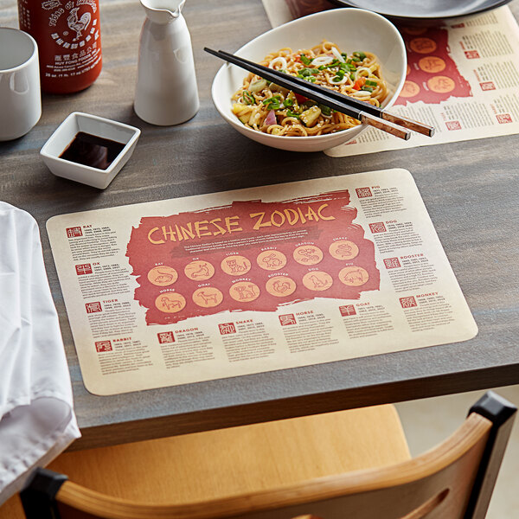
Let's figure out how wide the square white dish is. approx. 0.074 meters
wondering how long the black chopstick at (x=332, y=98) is approx. 0.235 meters
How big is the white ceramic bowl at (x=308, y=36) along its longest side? approx. 0.207 meters
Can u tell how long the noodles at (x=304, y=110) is approx. 0.152 meters
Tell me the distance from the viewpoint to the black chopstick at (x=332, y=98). approx. 1.112 meters
